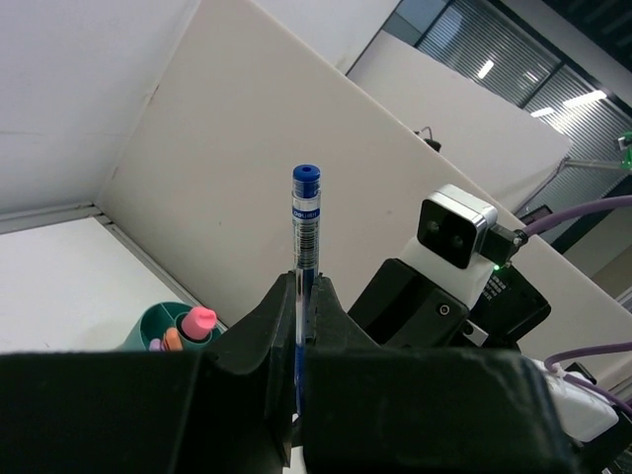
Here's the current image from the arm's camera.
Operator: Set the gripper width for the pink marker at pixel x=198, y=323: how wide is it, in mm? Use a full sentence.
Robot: In reality, the pink marker at pixel x=198, y=323 is 43 mm wide.
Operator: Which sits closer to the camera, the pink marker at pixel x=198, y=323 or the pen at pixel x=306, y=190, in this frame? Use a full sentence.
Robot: In the depth comparison of the pink marker at pixel x=198, y=323 and the pen at pixel x=306, y=190, the closer one is the pen.
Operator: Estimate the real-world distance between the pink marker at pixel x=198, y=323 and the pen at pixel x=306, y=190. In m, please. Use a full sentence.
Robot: The distance separating the pink marker at pixel x=198, y=323 and the pen at pixel x=306, y=190 is roughly 0.490 m.
